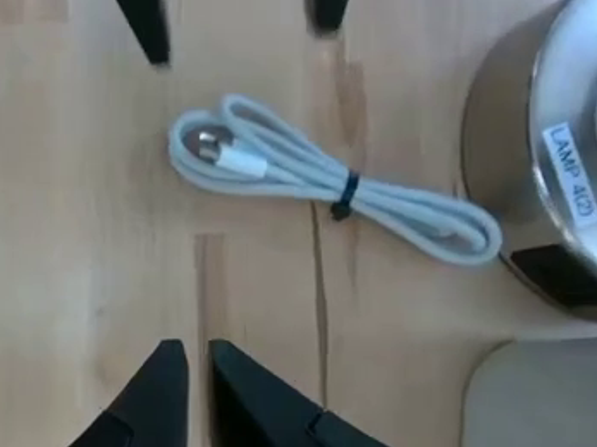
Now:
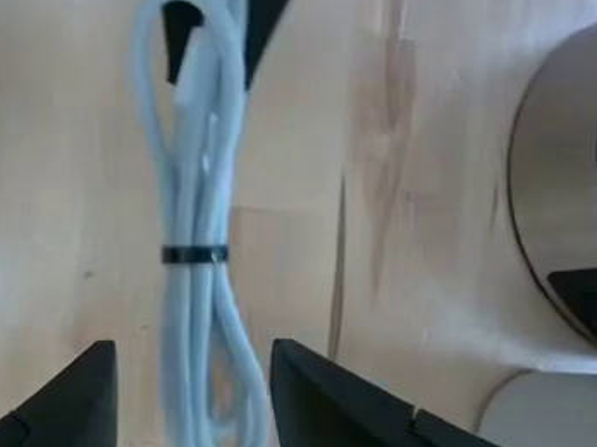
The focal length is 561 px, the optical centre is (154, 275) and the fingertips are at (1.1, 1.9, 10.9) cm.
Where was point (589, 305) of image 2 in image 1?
[549, 278]
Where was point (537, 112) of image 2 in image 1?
[480, 108]
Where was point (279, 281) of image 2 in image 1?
[267, 295]
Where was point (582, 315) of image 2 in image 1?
[546, 287]
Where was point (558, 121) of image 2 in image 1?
[497, 118]
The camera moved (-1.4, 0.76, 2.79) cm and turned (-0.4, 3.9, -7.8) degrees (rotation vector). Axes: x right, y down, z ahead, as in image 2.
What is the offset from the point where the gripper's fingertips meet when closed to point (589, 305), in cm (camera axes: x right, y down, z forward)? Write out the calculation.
In image 1: (549, 278)
Lens distortion: small
Corrected for the turn = (549, 278) rotated by (0.4, -3.9, 7.8) degrees = (491, 323)
Shift in x = 491 - 589 = -98 px
Pixels from centre = 491 - 154 = 337 px
Depth = (focal length * move right - pixels from centre * move ahead) / shift = (561 * (-1.4) - 337 * 2.79) / (-98) = (-785.4 - 940.23) / (-98) = -1725.63 / (-98) = 17.6 cm
Right of the camera ~ 13.9 cm
Down from the camera ~ 1.0 cm
From the fingertips = (right, down, depth) - fingertips = (13.9, 1.0, 17.6) - (1.1, 1.9, 10.9) = (12.8, -0.9, 6.7) cm
Is that point where the fingertips would close? no
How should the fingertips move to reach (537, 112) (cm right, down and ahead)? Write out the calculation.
In image 1: (480, 108)
Lens distortion: small
Corrected for the turn = (480, 108) rotated by (0.4, -3.9, 7.8) degrees = (450, 152)
Shift in x = 450 - 537 = -87 px
Pixels from centre = 450 - 154 = 296 px
Depth = (focal length * move right - pixels from centre * move ahead) / shift = (561 * (-1.4) - 296 * 2.79) / (-87) = (-785.4 - 825.84) / (-87) = -1611.24 / (-87) = 18.5 cm
Right of the camera ~ 12.8 cm
Down from the camera ~ -5.4 cm
From the fingertips = (right, down, depth) - fingertips = (12.8, -5.4, 18.5) - (1.1, 1.9, 10.9) = (11.7, -7.3, 7.6) cm
Is that point where the fingertips would close? no
